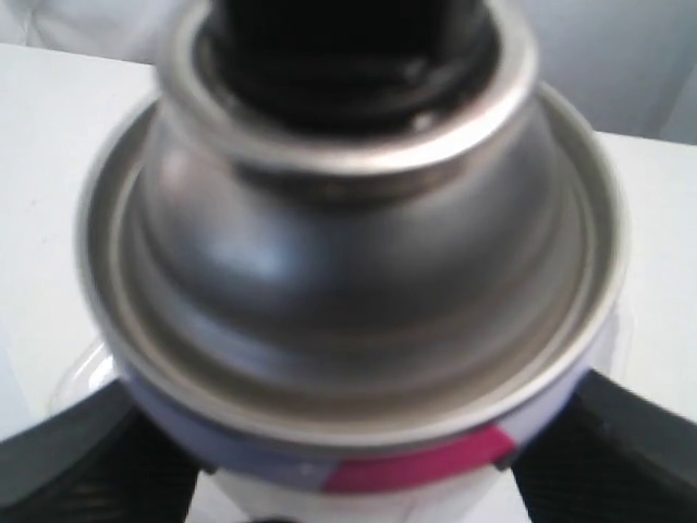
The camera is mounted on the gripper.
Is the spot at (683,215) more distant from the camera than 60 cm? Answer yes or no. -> no
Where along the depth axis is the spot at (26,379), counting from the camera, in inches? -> Its depth is about 12.0 in.
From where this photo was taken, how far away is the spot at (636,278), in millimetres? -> 307 mm.
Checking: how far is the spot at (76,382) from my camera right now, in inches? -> The depth is 11.6 in.
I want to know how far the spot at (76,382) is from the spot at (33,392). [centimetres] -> I'd say 2.7 cm.
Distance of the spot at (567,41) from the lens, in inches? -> Close to 18.7 in.
